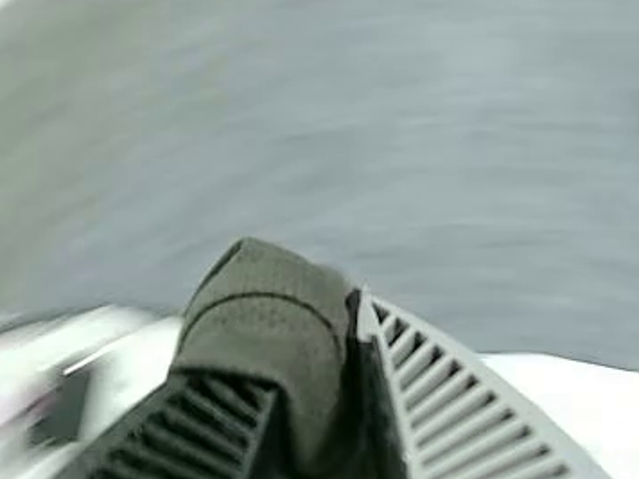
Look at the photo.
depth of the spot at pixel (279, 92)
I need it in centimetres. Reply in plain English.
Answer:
Relative to the camera, the spot at pixel (279, 92) sits at a depth of 45.2 cm.
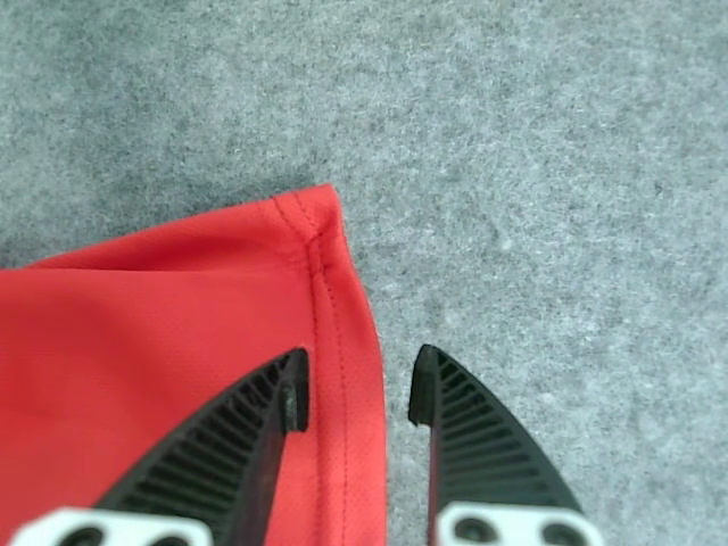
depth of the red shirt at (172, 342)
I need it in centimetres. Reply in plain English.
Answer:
Relative to the camera, the red shirt at (172, 342) sits at a depth of 15.0 cm.
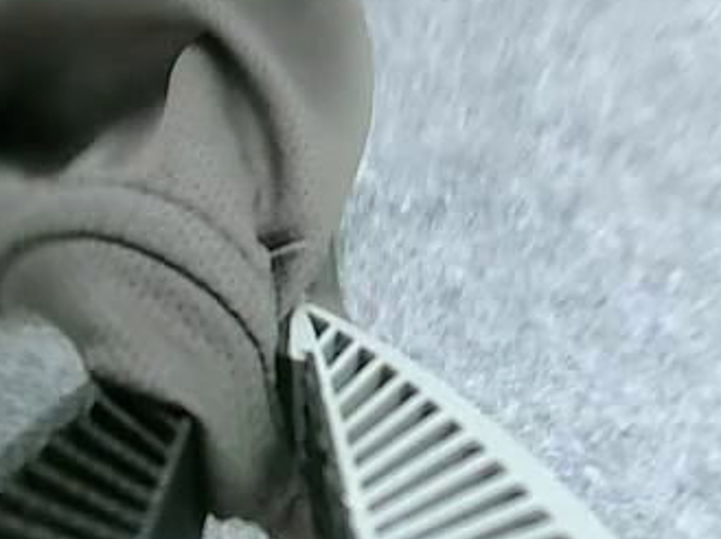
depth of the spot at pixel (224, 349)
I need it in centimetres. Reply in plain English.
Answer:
Relative to the camera, the spot at pixel (224, 349) sits at a depth of 12.0 cm.
